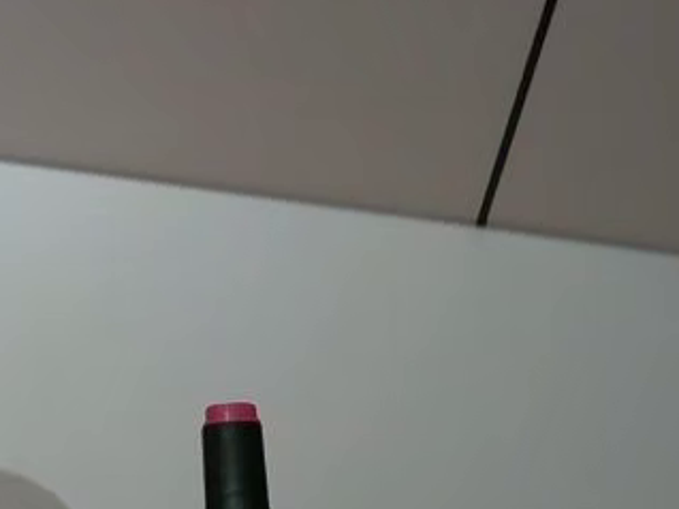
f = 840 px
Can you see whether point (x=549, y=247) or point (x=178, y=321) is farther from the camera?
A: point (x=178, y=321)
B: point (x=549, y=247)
B
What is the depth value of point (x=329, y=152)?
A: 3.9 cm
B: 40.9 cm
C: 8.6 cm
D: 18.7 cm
B
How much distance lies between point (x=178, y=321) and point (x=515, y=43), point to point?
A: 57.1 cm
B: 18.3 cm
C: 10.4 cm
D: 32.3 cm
B
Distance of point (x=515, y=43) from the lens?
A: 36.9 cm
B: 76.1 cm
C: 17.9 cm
A
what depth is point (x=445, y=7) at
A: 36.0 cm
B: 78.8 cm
A
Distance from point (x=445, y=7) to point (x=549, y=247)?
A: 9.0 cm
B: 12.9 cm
B
